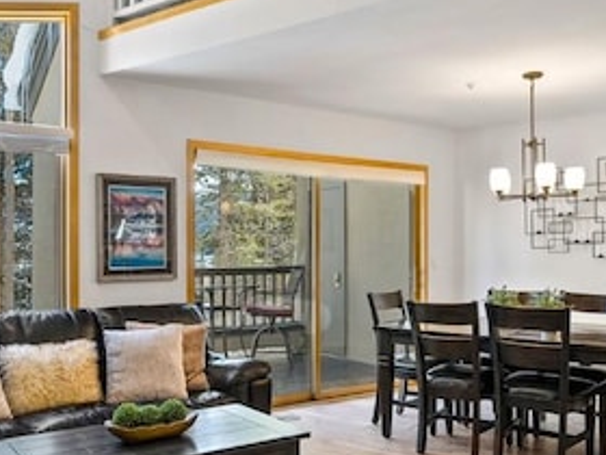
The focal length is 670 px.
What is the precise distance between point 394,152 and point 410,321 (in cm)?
227

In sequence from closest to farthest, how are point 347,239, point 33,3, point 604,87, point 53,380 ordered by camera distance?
1. point 53,380
2. point 33,3
3. point 604,87
4. point 347,239

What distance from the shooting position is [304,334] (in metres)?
5.74

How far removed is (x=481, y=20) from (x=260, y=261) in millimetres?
2753

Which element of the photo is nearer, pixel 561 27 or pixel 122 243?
pixel 561 27

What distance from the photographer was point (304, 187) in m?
5.74

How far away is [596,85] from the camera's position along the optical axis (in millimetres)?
5012

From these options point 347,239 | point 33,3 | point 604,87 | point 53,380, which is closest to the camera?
point 53,380

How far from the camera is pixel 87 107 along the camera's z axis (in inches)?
176

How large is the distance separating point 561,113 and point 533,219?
983 millimetres

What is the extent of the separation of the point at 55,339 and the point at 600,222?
4.63m

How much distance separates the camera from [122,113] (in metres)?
4.61

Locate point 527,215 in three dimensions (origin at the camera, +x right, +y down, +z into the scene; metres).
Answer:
(2.09, -0.10, 6.38)

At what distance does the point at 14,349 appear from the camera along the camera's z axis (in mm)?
3547

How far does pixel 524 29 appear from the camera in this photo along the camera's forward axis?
12.1 feet

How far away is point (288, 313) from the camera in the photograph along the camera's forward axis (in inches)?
224

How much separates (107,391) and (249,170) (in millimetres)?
2257

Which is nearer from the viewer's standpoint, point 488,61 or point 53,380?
point 53,380

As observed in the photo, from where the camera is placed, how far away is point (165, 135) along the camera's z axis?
4.81 meters

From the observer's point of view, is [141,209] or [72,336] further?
[141,209]

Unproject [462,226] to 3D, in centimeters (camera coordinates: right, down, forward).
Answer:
(160, 0, 688)

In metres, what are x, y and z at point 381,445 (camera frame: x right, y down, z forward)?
(0.52, 1.45, 4.41)

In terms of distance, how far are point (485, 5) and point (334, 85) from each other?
1746 millimetres
